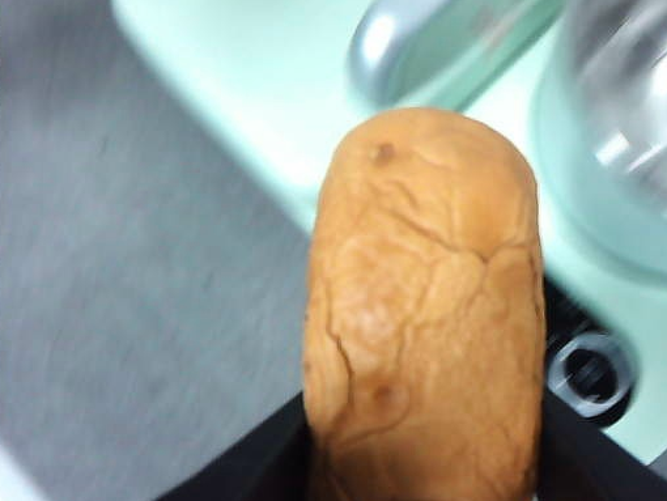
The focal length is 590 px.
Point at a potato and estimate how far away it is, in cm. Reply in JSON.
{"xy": [423, 332], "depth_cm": 10.1}
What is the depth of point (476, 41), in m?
0.28
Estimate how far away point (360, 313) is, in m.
0.10
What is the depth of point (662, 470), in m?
0.32
